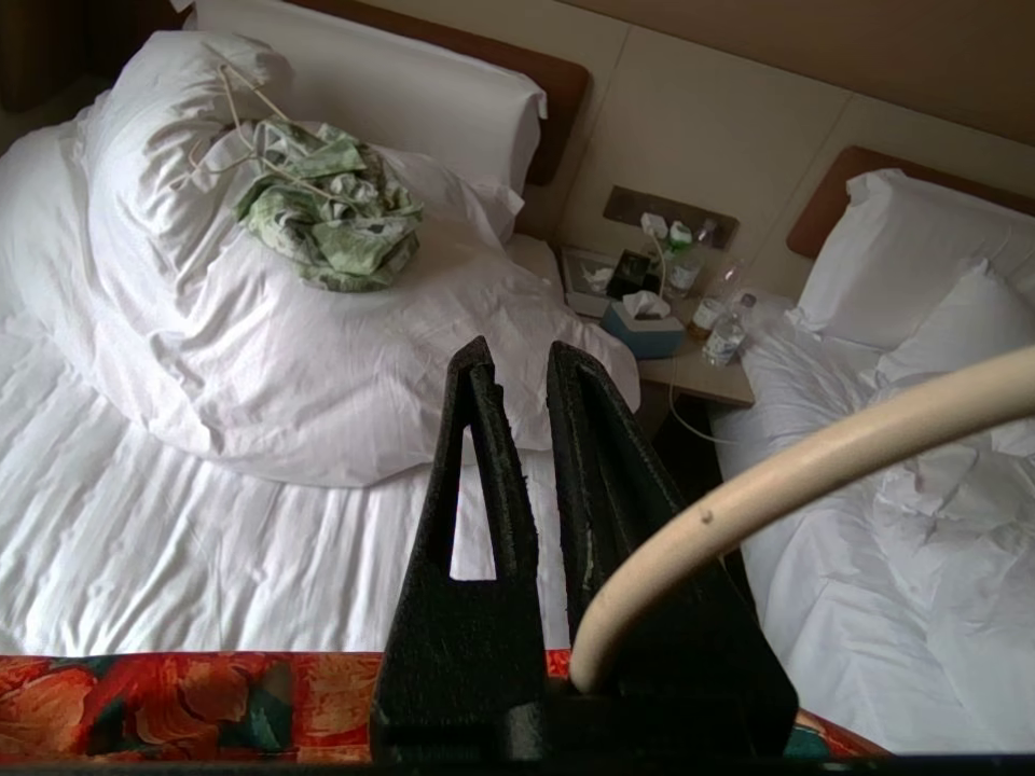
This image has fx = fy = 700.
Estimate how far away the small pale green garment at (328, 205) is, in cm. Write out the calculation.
Real size ≈ 28.4 cm
Endpoints: (253, 140), (401, 269)
Size in pixels = √((401 − 253)² + (269 − 140)²) = 196 px
Distance = focal length × real size ÷ size in pixels = 700 × 28.4 ÷ 196 = 101.4 cm
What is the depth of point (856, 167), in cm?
167.2
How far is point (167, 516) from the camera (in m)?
0.952
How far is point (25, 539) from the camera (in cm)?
87.7
